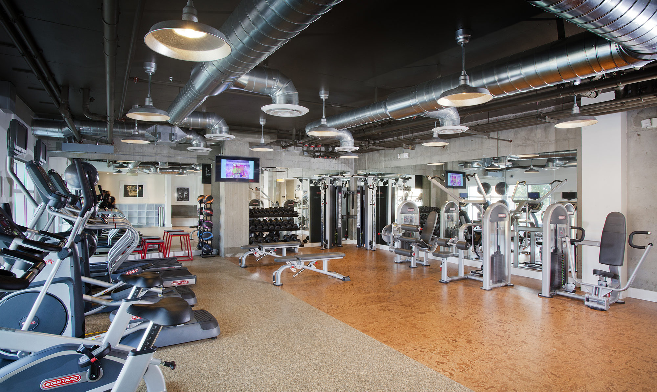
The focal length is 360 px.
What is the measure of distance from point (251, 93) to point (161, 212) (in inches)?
340

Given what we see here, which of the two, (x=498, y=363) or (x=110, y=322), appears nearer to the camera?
(x=498, y=363)

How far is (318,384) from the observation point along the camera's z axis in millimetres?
2953

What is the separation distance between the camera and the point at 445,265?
6727mm

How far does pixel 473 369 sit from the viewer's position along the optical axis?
129 inches

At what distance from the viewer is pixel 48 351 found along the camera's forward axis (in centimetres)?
237

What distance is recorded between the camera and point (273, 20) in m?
2.71

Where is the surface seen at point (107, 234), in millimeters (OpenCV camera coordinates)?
(-6271, 1082, 10094)

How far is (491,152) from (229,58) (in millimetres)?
6795

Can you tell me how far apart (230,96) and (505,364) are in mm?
6007

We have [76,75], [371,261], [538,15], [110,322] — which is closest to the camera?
[538,15]

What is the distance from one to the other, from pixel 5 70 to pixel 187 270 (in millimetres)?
4107

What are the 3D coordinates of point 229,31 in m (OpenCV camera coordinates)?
(-0.90, -1.50, 3.24)

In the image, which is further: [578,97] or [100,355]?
[578,97]

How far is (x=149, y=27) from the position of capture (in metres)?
4.09

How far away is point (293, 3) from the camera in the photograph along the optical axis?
8.00 ft

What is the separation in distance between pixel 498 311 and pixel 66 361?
4964 mm

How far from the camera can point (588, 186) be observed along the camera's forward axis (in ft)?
20.3

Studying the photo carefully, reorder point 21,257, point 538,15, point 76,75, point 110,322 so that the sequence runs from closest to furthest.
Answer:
point 21,257
point 538,15
point 110,322
point 76,75

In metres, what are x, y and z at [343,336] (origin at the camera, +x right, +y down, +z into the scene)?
(0.17, 1.59, 4.02)

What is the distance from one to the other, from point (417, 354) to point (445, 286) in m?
3.17

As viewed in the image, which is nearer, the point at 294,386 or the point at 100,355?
the point at 100,355

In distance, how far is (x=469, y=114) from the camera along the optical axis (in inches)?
259
